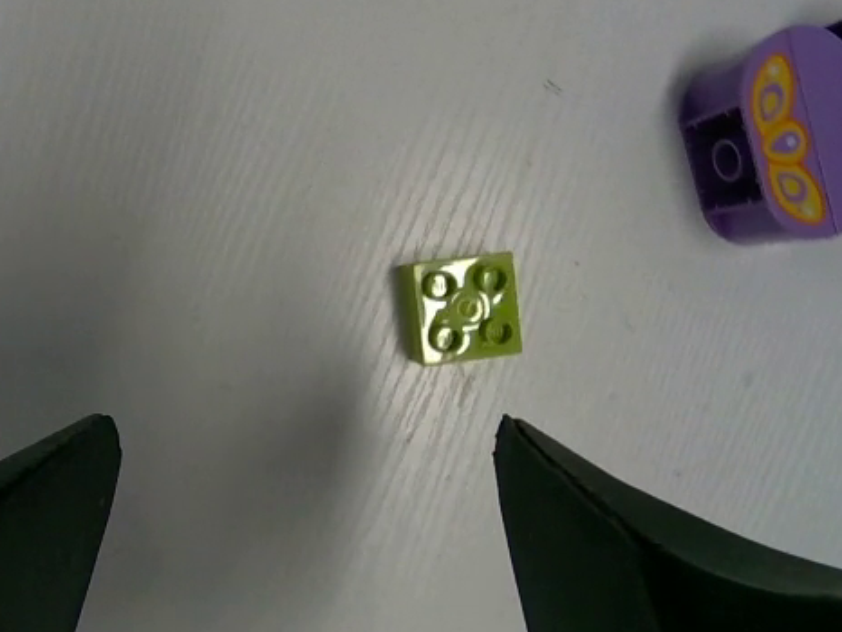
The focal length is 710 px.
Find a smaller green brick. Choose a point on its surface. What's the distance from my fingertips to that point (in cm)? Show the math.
Where the fingertips would meet: pixel (304, 434), depth ≈ 14.9 cm
Smaller green brick: pixel (461, 304), depth ≈ 21.4 cm
Ahead = object depth − fingertip depth = 21.4 − 14.9 = 6.5 cm
Right of the fingertips ≈ 4.4 cm
Down from the fingertips ≈ -3.2 cm
Straight-line distance = √(ahead² + right² + down²) = √(6.5² + 4.4² + (-3.2)²) = 8.5 cm
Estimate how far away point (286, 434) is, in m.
0.231
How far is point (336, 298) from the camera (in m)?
0.229
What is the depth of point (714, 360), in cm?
24.4
